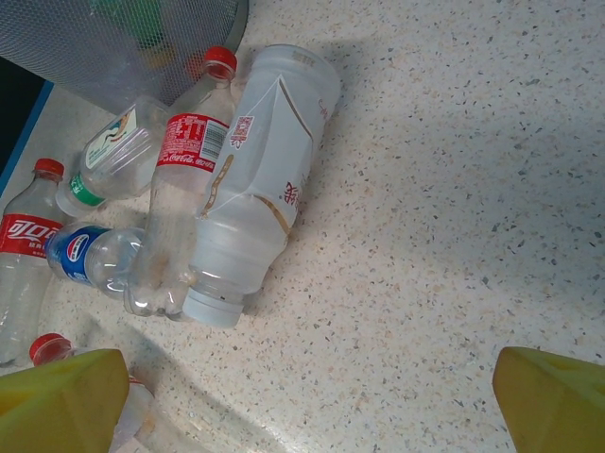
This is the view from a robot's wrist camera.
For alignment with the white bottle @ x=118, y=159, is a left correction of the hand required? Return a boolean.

True

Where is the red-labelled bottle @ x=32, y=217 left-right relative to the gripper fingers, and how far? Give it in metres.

Left 0.304 m

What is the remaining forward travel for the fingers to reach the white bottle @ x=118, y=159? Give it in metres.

Approximately 0.271 m

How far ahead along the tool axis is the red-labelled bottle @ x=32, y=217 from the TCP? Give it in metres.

Approximately 0.301 m

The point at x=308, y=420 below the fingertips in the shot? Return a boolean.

True

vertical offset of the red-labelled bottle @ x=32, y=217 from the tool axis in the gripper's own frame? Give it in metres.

Down 0.095 m

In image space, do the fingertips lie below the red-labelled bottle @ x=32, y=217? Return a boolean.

True

